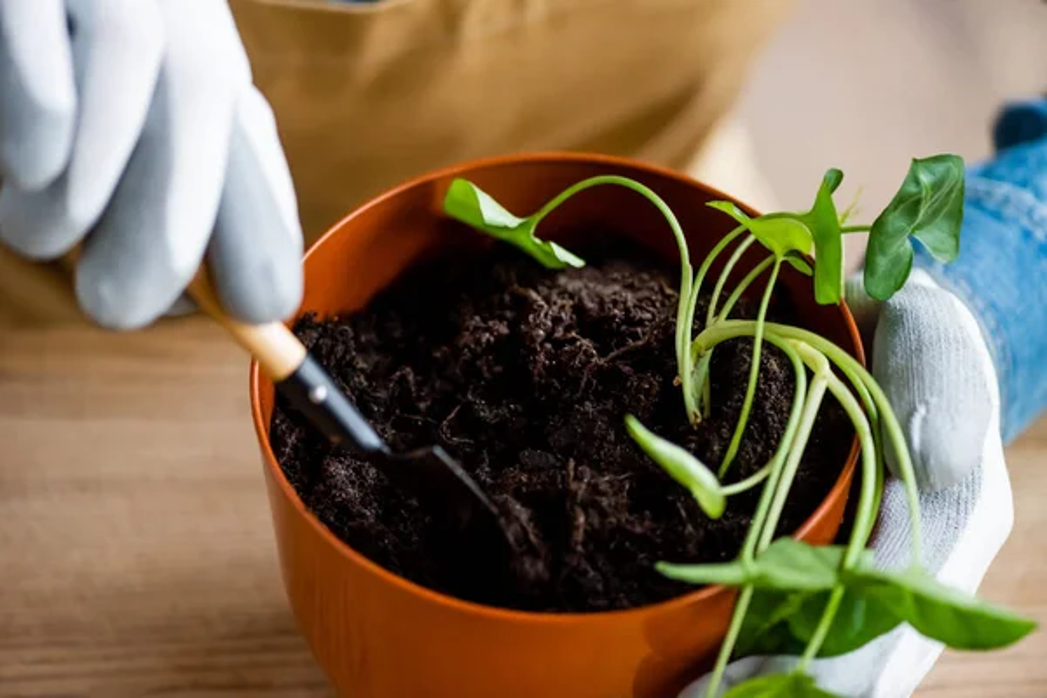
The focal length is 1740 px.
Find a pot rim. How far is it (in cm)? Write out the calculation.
Pixel: (480, 606)
Edge pixels: (255, 365), (847, 485)
Size in the image = sqrt((847 - 255)^2 + (485 - 365)^2) = 604 px
Real size ≈ 16.5 cm
Depth = focal length * real size / size in the image = 1740 * 16.5 / 604 = 47.5 cm
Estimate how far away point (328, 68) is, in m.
0.70
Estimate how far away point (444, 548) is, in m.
0.53
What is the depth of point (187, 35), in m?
0.51
